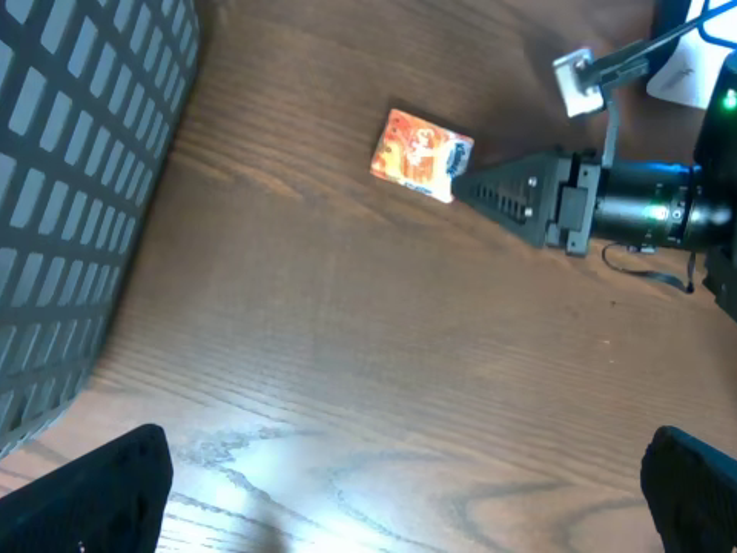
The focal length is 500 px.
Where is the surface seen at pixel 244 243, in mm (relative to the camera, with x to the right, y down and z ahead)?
(-102, -28, 427)

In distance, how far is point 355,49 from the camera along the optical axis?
0.445 m

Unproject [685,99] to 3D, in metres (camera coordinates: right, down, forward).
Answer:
(0.300, -0.168, 0.448)

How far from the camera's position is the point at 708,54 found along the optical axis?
0.398m

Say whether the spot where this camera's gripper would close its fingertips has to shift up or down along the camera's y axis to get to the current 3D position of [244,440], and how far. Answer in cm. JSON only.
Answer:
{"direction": "down", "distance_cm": 10.0}

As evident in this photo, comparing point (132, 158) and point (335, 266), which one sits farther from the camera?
point (335, 266)

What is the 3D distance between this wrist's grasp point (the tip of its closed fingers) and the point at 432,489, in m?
0.359

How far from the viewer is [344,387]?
1.384 ft

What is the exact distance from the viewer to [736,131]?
260 millimetres

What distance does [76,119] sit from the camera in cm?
24.7

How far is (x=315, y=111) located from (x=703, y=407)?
0.444m

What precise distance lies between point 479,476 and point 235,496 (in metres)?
0.204

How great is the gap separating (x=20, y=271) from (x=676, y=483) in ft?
0.879

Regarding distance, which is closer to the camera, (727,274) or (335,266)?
(727,274)

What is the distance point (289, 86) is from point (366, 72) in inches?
2.70

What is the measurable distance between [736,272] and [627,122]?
236mm

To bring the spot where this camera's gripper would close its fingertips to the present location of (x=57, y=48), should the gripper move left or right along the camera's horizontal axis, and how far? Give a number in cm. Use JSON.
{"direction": "left", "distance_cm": 13.6}

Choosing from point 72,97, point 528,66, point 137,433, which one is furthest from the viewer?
point 528,66

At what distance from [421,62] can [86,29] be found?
288 mm

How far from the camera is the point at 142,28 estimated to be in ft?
0.948

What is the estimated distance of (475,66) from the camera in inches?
17.70

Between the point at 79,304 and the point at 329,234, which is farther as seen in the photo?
the point at 329,234

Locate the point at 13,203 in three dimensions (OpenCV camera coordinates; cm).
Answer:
(-14.8, -3.0, 21.8)

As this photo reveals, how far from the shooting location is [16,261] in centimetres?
23.3

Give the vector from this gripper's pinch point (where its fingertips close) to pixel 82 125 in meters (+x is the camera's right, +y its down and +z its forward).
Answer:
(-0.147, -0.108, 0.160)

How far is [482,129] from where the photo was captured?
17.54 inches

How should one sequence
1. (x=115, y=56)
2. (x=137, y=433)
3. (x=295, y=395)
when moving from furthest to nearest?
1. (x=295, y=395)
2. (x=115, y=56)
3. (x=137, y=433)
